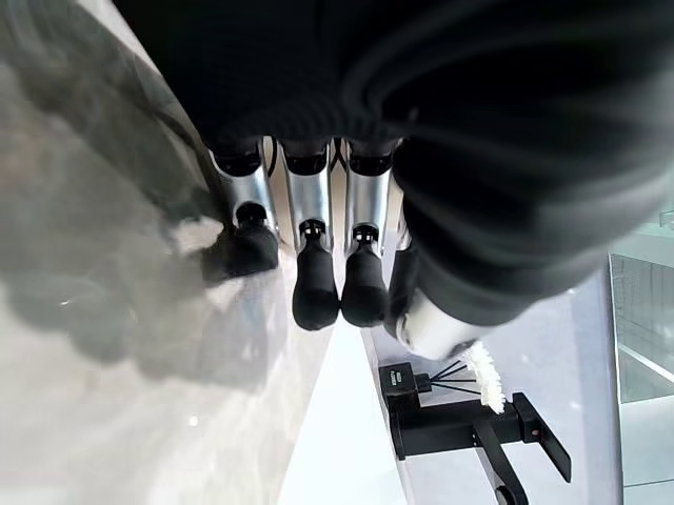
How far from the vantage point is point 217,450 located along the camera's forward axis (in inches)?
3.70

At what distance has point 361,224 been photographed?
0.140 meters

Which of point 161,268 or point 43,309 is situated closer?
point 43,309

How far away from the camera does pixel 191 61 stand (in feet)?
0.208

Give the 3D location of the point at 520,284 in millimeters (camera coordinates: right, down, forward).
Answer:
(38, 3, 71)

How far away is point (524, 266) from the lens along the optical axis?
0.220 feet

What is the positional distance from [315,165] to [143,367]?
0.088 m

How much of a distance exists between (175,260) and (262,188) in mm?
44

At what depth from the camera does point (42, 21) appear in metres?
0.063

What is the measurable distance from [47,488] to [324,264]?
0.337 ft

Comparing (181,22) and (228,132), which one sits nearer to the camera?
(181,22)

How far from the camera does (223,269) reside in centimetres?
11.5

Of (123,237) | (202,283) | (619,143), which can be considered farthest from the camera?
(202,283)

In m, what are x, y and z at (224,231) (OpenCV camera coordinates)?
(-0.044, -0.015, 0.120)

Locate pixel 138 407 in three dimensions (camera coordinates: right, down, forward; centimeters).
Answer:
(-4.5, 2.9, 7.1)

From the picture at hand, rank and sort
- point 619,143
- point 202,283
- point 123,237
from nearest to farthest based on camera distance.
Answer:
point 619,143 → point 123,237 → point 202,283

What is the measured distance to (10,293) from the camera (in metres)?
0.051

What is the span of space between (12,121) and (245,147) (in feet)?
0.190

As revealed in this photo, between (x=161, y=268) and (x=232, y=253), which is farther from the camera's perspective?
(x=232, y=253)

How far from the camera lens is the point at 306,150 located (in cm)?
11.8

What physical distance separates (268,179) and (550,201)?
0.096 meters

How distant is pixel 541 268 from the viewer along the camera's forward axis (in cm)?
6.7
